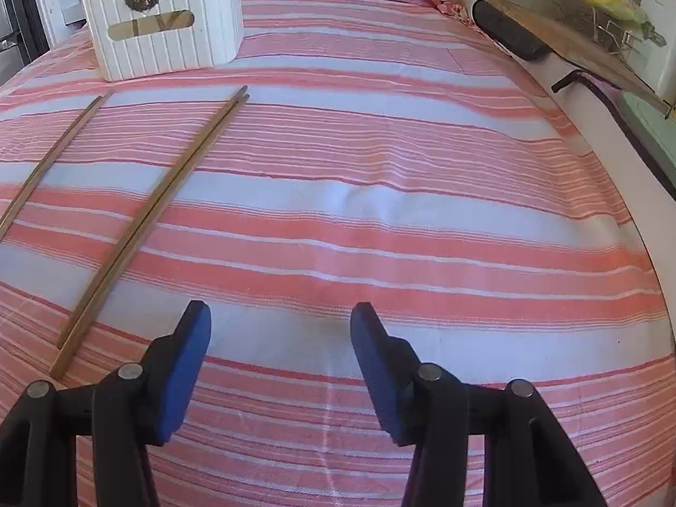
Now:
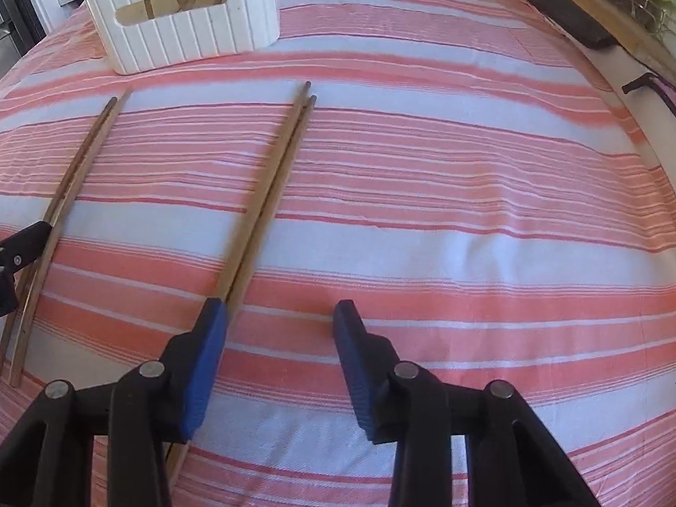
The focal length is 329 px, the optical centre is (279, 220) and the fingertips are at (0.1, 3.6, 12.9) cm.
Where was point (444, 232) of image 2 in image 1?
[326, 181]
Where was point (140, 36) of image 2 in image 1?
[125, 49]
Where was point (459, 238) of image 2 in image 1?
[340, 186]
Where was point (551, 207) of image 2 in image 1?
[445, 173]
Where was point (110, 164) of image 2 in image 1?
[87, 140]
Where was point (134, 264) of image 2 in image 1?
[88, 200]
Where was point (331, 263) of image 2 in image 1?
[227, 198]
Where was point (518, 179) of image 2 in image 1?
[412, 151]
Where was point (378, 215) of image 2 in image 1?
[275, 170]
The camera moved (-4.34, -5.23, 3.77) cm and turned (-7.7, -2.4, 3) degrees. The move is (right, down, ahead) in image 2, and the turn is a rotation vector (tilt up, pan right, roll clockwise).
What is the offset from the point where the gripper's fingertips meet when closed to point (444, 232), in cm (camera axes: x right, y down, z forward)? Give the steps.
In image 1: (326, 181)
Lens distortion: too large to triangulate
Estimated depth: about 13.8 cm
Right of the camera: about 7.6 cm
Down from the camera: about 0.6 cm
From the fingertips = (right, down, depth) - fingertips = (7.6, 0.6, 13.8) - (0.1, 3.6, 12.9) = (7.5, -3.0, 0.9) cm
Is that point where the fingertips would close? no
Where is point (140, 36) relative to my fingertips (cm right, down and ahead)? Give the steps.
In image 1: (125, 49)
Lens distortion: too large to triangulate
Estimated depth: about 22.3 cm
Right of the camera: about -11.4 cm
Down from the camera: about -15.2 cm
From the fingertips = (right, down, depth) - fingertips = (-11.4, -15.2, 22.3) - (0.1, 3.6, 12.9) = (-11.5, -18.8, 9.4) cm
Is that point where the fingertips would close? no
